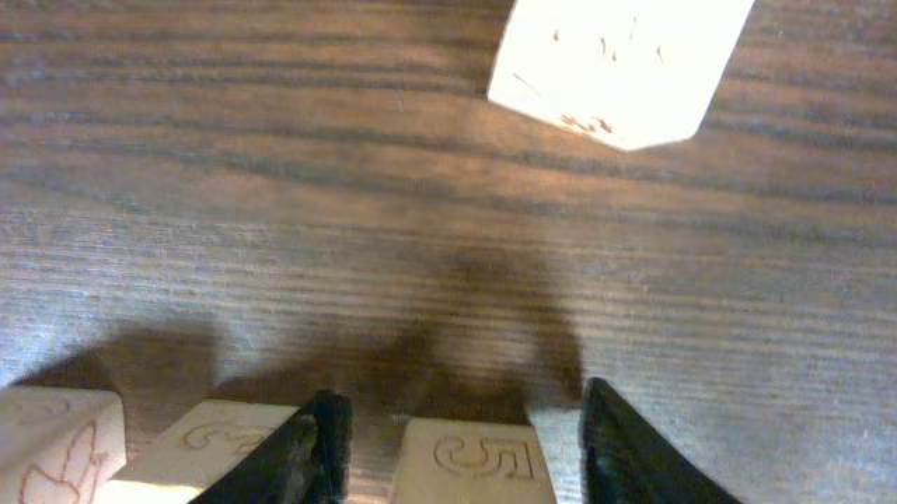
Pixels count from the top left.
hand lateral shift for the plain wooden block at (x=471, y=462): Right 0.5 cm
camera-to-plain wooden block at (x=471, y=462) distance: 8.7 cm
